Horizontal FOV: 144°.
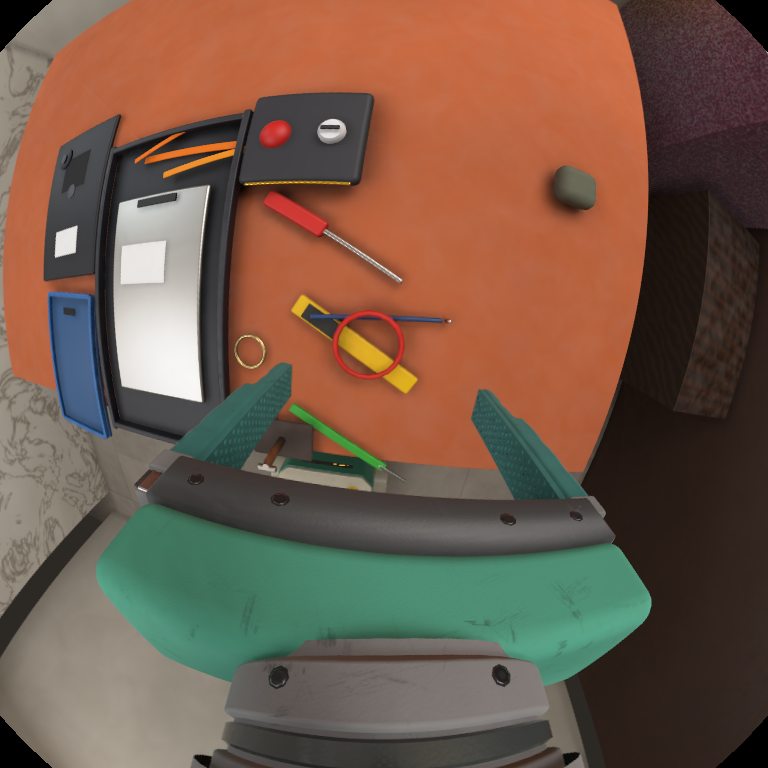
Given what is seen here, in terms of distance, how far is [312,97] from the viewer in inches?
9.51

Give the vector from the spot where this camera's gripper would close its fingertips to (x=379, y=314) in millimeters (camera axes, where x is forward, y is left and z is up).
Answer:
(136, 6, 85)

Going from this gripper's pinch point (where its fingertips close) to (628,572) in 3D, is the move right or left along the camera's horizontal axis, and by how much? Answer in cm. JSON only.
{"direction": "right", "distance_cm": 6.1}

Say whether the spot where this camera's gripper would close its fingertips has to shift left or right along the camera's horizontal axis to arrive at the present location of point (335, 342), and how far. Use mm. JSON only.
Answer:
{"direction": "left", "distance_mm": 57}

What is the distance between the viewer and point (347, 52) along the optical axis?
234mm

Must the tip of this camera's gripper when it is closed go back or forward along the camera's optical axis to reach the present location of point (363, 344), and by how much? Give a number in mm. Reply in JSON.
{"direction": "forward", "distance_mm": 160}

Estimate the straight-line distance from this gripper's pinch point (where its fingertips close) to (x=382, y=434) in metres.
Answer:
0.220

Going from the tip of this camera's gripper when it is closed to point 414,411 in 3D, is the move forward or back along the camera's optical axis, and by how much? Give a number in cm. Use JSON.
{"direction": "forward", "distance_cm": 19.7}

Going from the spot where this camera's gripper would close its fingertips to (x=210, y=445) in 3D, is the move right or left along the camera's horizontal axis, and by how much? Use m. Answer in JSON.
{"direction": "left", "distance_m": 0.065}

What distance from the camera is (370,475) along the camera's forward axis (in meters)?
1.101

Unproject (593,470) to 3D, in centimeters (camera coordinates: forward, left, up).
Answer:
(125.1, -105.8, -43.7)

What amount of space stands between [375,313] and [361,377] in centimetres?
8.1

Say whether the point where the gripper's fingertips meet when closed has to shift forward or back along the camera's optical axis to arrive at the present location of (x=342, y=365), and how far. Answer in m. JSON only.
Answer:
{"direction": "forward", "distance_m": 0.158}

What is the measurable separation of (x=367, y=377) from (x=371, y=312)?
8.0 centimetres

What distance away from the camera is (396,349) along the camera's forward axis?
0.378 metres

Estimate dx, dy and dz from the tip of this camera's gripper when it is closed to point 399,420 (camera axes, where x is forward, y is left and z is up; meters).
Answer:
(0.202, -0.021, -0.043)

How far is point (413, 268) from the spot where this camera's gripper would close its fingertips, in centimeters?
20.0

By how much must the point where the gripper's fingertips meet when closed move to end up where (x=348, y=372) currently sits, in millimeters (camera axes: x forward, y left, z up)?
(162, 44, 20)

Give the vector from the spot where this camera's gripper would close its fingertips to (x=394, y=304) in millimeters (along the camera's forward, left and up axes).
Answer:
(151, -12, 101)

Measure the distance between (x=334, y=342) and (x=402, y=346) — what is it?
8.0cm
